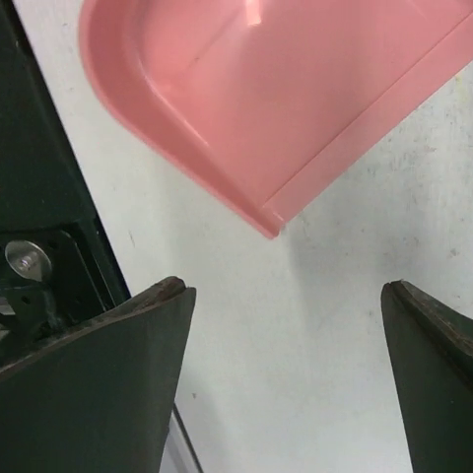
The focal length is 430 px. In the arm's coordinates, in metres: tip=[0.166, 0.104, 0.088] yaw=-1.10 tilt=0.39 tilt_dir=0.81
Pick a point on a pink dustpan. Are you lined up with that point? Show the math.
Pink dustpan: at (260, 88)
Going straight down, the gripper lands at: (308, 194)
Offset right in the picture ≈ -0.023 m
Offset up in the picture ≈ 0.052 m
Picture right, in the arm's axes = (cos(yaw), sin(yaw)) = (cos(-1.10), sin(-1.10)) = (0.454, -0.891)
Picture up, in the arm's axes = (-sin(yaw), cos(yaw)) = (0.891, 0.454)
Move = offset right × picture right + offset up × picture up = -0.023 × (0.454, -0.891) + 0.052 × (0.891, 0.454) = (0.036, 0.044) m
New position = tip + move = (0.166, 0.104) + (0.036, 0.044) = (0.202, 0.148) m
Length of the move = √(0.036² + 0.044²) = 0.057 m
Lined up (within 0.02 m)? 0.057 ≥ 0.02, so no
